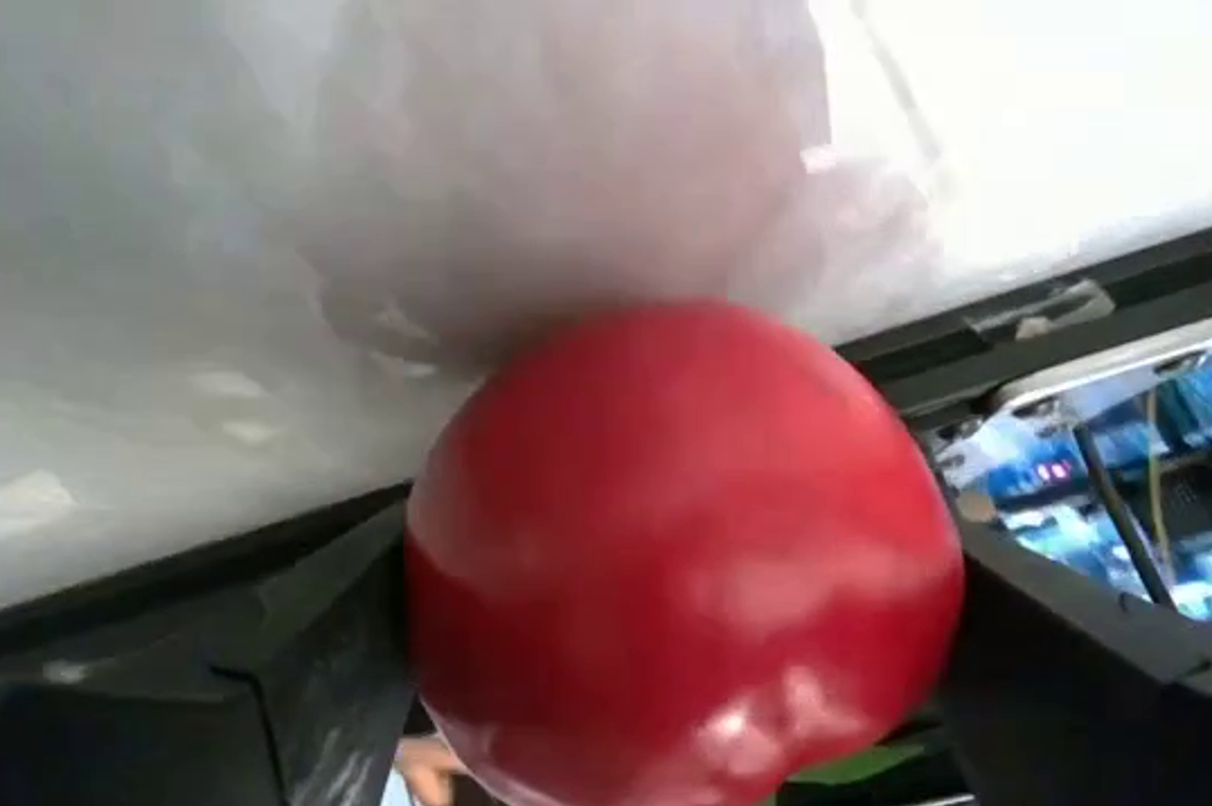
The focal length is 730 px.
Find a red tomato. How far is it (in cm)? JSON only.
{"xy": [685, 561], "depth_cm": 6.9}
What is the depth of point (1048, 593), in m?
0.075
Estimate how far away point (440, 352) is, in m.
0.126
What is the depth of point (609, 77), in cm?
7.8
